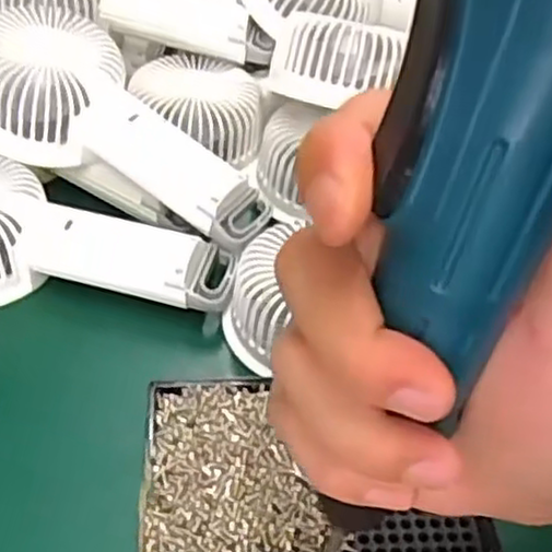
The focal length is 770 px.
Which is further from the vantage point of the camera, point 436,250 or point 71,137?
point 71,137

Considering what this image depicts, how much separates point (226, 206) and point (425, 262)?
23.8cm

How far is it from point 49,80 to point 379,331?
0.29m

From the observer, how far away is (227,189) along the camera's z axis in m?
0.40

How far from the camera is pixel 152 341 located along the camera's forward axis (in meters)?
0.39

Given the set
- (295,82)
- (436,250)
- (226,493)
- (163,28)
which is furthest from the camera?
(163,28)

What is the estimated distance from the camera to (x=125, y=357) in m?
0.39

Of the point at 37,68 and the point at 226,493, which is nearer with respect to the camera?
the point at 226,493

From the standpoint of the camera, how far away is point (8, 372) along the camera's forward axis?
0.38 m

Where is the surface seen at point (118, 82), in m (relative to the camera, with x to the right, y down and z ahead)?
(-0.083, -0.099, 0.416)

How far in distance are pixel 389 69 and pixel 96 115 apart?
0.15 meters

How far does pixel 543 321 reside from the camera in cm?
17.4

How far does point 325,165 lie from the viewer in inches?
6.28

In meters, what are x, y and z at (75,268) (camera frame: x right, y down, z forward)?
(-0.100, -0.003, 0.382)

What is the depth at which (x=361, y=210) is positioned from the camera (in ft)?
0.51

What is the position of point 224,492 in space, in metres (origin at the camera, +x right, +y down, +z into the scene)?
(-0.021, 0.086, 0.297)

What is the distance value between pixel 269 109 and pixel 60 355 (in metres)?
0.19

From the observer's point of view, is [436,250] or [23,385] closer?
[436,250]

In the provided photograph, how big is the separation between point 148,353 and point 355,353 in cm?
23.7

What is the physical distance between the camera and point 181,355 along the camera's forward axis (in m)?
0.39

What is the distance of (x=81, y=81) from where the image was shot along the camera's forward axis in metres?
0.40

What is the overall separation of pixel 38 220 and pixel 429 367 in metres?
0.26

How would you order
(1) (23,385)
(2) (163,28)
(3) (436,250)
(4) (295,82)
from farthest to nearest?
(2) (163,28), (4) (295,82), (1) (23,385), (3) (436,250)
